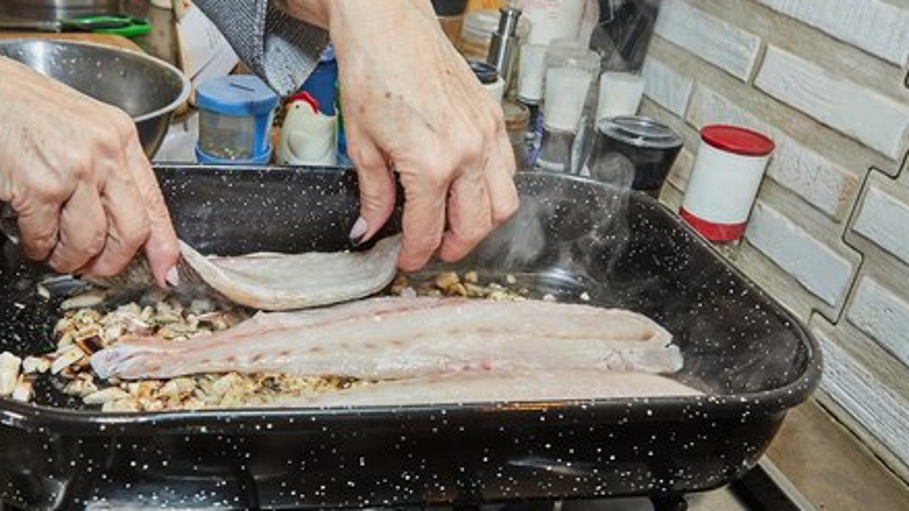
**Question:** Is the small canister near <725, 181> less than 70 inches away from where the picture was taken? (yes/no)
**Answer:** yes

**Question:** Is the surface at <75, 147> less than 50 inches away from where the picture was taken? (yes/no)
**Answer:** yes

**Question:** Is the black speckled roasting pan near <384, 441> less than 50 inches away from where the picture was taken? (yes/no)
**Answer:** yes

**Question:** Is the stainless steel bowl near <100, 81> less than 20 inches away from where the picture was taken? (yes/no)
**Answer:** no

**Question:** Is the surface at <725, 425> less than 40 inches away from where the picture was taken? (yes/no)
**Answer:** yes

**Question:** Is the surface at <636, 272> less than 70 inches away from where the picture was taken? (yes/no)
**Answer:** yes

